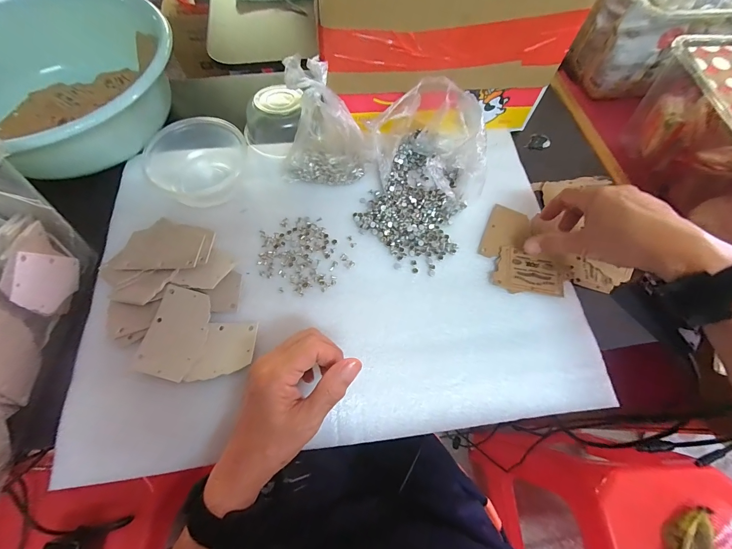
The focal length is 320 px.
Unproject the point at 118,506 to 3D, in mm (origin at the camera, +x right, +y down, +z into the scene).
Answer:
(-393, 370, 508)

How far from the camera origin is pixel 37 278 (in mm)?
285

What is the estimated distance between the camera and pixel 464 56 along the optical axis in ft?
1.21

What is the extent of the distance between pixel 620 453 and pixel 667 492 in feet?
0.27

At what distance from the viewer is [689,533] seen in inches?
19.18

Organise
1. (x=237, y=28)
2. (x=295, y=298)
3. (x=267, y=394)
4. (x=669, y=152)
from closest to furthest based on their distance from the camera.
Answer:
(x=267, y=394), (x=295, y=298), (x=669, y=152), (x=237, y=28)

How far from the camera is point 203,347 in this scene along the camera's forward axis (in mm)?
311

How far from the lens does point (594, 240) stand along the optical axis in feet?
0.97

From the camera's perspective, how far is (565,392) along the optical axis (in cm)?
31.5

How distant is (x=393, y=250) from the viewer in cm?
36.6

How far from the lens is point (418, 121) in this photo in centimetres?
40.9

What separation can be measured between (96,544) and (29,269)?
42.6 centimetres

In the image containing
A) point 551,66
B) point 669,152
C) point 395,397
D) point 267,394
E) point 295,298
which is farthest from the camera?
point 669,152

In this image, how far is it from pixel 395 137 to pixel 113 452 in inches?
16.15

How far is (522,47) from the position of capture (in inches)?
14.23

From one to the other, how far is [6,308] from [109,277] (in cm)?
8.0

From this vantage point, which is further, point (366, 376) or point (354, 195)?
point (354, 195)

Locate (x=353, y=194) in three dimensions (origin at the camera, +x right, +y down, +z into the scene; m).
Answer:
(-0.016, -0.100, 0.399)

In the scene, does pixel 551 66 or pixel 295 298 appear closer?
pixel 295 298

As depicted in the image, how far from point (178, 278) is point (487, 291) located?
330 mm

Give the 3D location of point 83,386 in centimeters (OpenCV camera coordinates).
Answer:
(-26.2, 10.4, 29.5)

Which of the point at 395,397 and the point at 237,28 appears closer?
the point at 395,397

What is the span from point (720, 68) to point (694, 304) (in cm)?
35.6
